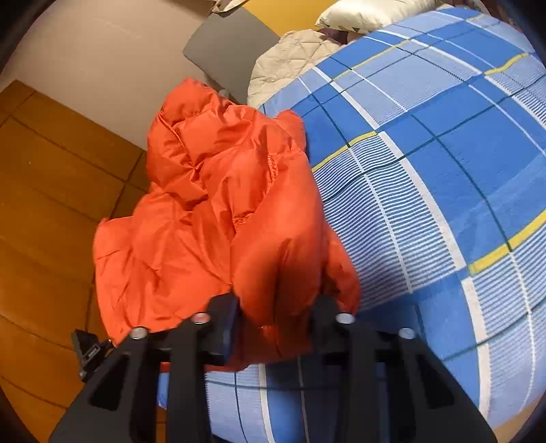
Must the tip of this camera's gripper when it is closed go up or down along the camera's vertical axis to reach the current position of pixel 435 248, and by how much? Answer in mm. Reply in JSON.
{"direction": "up", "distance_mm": 22}

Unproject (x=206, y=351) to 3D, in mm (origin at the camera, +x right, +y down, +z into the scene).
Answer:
(-24, 44, 63)

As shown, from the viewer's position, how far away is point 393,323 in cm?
11.1

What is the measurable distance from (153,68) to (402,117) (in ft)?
4.944

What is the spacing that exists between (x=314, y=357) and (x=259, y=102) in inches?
28.61

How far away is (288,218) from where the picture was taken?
9.9cm

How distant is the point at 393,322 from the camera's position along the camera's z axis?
11.1 cm

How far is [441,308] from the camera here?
0.092m

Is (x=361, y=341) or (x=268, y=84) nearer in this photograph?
(x=361, y=341)

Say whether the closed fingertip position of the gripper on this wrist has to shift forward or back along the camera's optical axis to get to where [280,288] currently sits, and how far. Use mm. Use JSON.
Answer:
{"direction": "back", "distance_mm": 33}

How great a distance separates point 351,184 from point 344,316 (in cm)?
13.2

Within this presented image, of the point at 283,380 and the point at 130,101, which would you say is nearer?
the point at 283,380

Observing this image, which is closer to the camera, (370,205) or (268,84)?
(370,205)

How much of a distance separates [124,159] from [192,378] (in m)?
1.733

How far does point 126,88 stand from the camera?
3.173ft

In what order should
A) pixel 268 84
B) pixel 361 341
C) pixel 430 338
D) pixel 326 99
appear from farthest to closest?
pixel 268 84, pixel 326 99, pixel 430 338, pixel 361 341

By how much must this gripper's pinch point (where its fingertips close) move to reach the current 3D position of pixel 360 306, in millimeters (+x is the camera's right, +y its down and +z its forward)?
(60, 19, 2)

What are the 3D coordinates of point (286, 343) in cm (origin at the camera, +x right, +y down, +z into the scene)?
(0.7, 6.2, 10.1)

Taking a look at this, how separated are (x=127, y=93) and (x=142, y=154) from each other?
54.1 cm

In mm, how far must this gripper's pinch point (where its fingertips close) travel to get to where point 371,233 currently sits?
82

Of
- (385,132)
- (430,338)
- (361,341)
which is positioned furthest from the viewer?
(385,132)

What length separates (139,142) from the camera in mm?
1358

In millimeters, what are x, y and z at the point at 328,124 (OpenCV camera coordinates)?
(67, -126, 230)

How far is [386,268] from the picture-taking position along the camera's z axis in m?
0.130

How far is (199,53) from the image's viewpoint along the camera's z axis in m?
0.709

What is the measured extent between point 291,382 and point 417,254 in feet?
0.451

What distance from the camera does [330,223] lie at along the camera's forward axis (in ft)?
0.584
